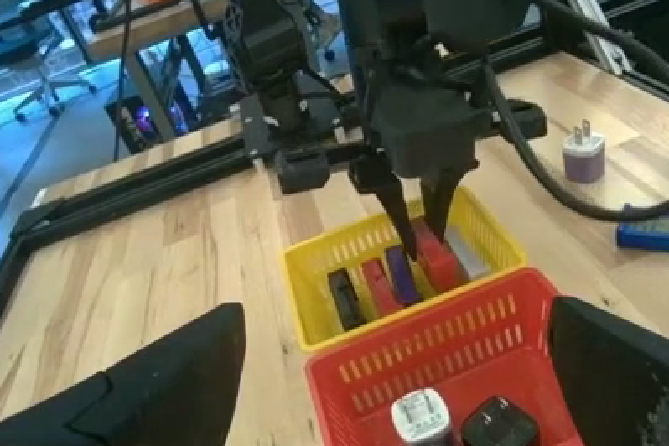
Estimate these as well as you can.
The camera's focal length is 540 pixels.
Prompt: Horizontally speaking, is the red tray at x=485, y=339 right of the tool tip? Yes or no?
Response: yes

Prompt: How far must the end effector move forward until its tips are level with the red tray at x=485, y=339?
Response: 0.201 meters

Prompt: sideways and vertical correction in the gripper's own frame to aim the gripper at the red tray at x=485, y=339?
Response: right by 0.072 meters / down by 0.130 meters

